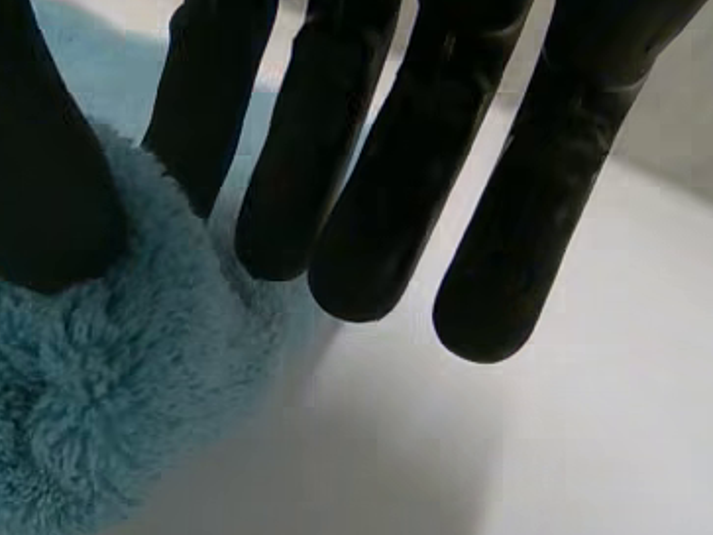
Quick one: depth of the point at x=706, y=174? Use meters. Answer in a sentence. The point at x=706, y=174 sits 0.60 m from the camera.
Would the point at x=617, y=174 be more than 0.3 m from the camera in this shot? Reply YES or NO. YES.
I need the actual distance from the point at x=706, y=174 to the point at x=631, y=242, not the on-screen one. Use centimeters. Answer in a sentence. The segment joining the point at x=706, y=174 and the point at x=631, y=242 has a length of 14 cm.
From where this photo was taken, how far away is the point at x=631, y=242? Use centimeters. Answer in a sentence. The point at x=631, y=242 sits 50 cm from the camera.
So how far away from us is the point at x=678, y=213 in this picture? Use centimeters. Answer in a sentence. Along the camera's viewing axis, the point at x=678, y=213 is 57 cm out.
